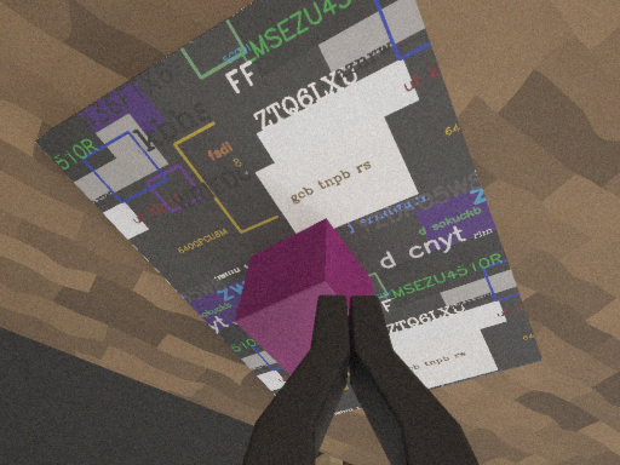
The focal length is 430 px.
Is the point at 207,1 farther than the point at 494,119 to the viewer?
No

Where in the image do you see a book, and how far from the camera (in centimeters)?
(299, 159), 17.4 centimeters

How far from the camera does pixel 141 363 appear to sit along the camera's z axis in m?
0.276

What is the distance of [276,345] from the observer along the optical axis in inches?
6.99

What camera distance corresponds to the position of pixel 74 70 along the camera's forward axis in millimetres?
170

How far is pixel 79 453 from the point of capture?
2066 millimetres

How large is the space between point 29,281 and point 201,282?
0.102 m

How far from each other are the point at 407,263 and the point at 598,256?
0.096 m

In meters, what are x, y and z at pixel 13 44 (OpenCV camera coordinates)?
(-0.113, -0.072, 0.165)

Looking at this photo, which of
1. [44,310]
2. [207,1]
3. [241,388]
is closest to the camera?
[207,1]

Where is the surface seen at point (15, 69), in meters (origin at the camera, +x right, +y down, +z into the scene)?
(-0.117, -0.064, 0.170)

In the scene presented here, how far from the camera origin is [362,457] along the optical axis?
33.1 cm

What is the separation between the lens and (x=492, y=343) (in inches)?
9.17

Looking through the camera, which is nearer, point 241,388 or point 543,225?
point 543,225

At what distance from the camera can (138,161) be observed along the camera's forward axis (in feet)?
0.585

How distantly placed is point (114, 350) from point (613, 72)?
0.957 ft

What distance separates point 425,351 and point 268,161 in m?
0.140

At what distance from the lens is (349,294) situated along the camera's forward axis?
0.565 ft

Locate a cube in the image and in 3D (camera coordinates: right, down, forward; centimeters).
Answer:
(296, 290), at (-0.5, 2.2, 16.2)
